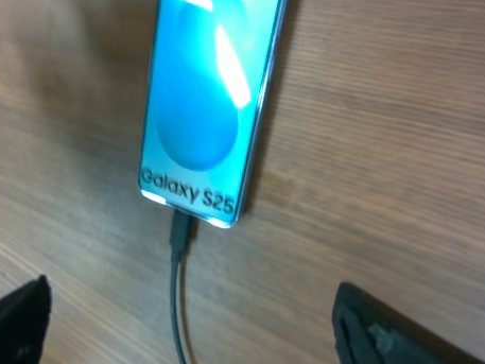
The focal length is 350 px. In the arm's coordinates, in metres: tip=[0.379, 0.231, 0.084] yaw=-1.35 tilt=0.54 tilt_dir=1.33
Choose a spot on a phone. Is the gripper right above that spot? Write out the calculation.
Phone: pixel (220, 17)
Going straight down, the gripper lands at: (281, 208)
Offset right in the picture: about -0.032 m
Offset up in the picture: about 0.094 m
Picture right, in the arm's axes = (cos(yaw), sin(yaw)) = (cos(-1.35), sin(-1.35)) = (0.219, -0.976)
Picture up, in the arm's axes = (-sin(yaw), cos(yaw)) = (0.976, 0.219)
Move = offset right * picture right + offset up * picture up = -0.032 * (0.219, -0.976) + 0.094 * (0.976, 0.219) = (0.085, 0.052) m
Goal = tip + move = (0.379, 0.231) + (0.085, 0.052) = (0.464, 0.283) m
Length of the move = sqrt(0.085^2 + 0.052^2) = 0.100 m
Lined up (within 0.02 m)? 0.100 >= 0.02, so no
